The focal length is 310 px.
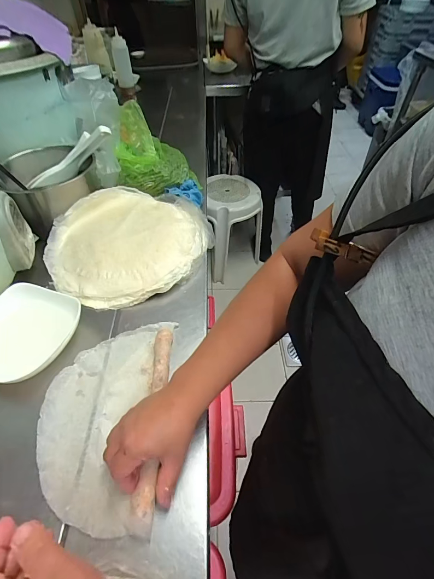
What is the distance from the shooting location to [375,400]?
7.28 inches

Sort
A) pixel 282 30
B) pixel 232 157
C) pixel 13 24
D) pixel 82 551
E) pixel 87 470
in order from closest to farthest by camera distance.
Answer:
pixel 82 551 < pixel 87 470 < pixel 13 24 < pixel 282 30 < pixel 232 157

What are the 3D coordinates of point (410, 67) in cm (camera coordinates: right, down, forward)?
(105.7, -121.6, 171.0)

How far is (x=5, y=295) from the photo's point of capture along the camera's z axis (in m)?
0.49

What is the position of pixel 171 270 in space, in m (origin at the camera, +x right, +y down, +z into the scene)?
(-0.078, -0.033, 0.533)

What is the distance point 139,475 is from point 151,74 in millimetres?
1809

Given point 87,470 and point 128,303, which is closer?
point 87,470

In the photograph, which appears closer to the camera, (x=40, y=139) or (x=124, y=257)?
(x=124, y=257)

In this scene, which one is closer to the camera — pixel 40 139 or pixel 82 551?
pixel 82 551

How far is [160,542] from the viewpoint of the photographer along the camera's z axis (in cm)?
31.0

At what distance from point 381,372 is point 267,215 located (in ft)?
5.12

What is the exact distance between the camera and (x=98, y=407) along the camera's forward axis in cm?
40.0

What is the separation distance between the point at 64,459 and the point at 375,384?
351mm

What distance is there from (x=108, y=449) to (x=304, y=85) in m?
1.20

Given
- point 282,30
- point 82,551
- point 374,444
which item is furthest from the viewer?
point 282,30

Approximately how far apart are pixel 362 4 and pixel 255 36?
1.087 feet

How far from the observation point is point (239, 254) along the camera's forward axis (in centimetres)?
171.2

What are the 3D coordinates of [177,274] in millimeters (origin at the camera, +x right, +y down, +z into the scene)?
(-67, -25, 535)

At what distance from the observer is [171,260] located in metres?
0.54

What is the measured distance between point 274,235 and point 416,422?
1992 mm

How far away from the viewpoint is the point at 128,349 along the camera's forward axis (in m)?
0.46

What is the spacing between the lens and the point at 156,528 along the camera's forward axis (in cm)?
31.7

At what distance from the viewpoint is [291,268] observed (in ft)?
1.08
